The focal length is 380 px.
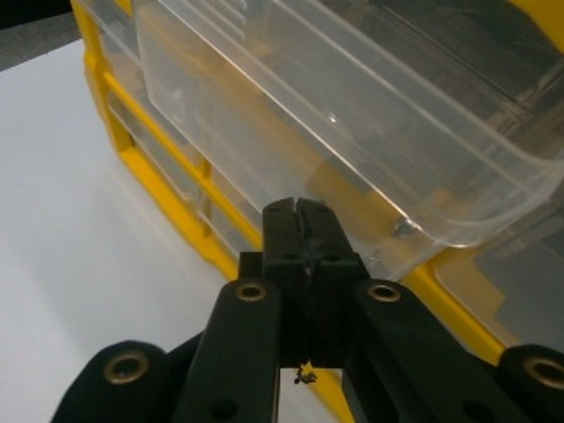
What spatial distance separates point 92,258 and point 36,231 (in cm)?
6.0

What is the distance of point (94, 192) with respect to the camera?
361 mm

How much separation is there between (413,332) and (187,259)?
30.2cm

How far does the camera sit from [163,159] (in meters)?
0.272

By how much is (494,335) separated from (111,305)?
0.287 m

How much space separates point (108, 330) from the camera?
0.307 m

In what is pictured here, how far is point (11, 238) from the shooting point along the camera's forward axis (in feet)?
1.074

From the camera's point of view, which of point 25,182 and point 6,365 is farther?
point 25,182

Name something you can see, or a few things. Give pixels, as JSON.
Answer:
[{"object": "pulled-out clear drawer", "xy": [376, 124]}]

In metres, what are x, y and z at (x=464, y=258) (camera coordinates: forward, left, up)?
(0.133, -0.061, -0.016)

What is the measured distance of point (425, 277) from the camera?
0.439 ft

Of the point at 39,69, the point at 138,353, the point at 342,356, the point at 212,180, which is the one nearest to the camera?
the point at 138,353

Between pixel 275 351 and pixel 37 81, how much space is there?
1.569 ft

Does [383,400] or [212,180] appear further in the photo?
[212,180]

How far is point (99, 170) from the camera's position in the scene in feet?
1.225

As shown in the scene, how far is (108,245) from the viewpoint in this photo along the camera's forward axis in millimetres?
339

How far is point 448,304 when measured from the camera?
13.4 cm

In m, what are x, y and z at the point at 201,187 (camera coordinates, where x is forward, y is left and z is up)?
(0.253, 0.054, 0.016)
